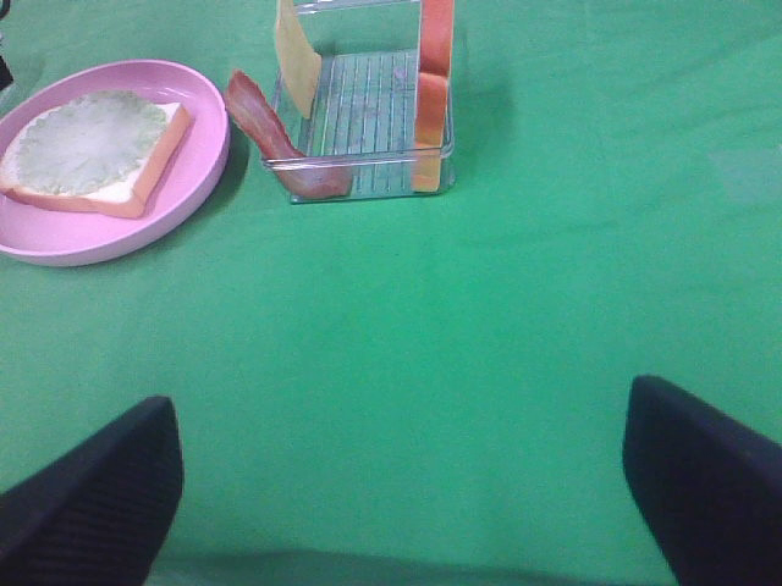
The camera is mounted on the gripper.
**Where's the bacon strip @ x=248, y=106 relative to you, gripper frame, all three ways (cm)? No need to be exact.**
9 centimetres to the left; 3 centimetres up; 31 centimetres forward

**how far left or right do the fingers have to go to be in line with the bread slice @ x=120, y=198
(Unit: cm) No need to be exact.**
18 centimetres to the left

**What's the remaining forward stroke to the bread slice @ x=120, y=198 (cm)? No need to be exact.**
33 centimetres

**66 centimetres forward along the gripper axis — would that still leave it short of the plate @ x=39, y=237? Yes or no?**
no

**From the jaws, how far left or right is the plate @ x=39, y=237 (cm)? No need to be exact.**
25 centimetres to the left

